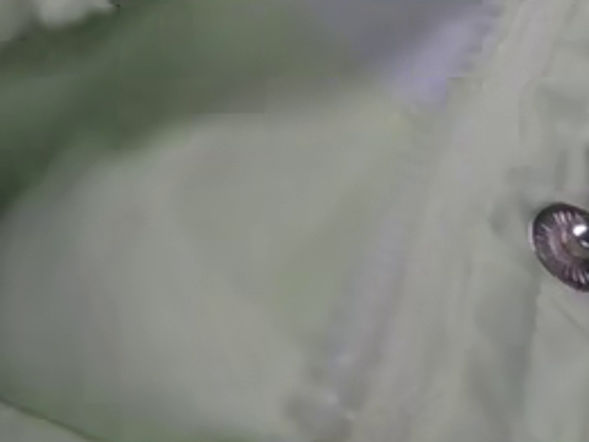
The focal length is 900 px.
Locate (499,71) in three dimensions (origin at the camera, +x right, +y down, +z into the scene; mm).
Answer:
(24, -18, 106)

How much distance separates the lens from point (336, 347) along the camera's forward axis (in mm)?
85

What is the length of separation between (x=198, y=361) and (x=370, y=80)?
1.60 inches

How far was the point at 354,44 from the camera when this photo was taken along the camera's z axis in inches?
4.13

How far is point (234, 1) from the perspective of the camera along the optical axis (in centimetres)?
9.9

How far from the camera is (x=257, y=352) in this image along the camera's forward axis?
0.276 ft

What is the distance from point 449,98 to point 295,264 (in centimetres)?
2.9

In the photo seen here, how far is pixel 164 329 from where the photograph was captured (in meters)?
0.085

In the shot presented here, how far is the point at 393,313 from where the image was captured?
8.9 cm

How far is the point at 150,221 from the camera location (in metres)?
0.093

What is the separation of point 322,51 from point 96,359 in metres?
0.044

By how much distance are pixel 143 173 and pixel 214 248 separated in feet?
0.039

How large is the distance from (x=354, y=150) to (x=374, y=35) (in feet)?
0.050

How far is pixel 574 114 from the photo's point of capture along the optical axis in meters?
0.107

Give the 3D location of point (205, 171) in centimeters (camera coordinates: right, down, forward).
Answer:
(-1.0, -0.5, 9.7)

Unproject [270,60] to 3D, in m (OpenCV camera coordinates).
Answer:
(-0.003, -0.018, 0.101)

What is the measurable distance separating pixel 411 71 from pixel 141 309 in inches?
1.71

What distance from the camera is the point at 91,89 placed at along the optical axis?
0.095m
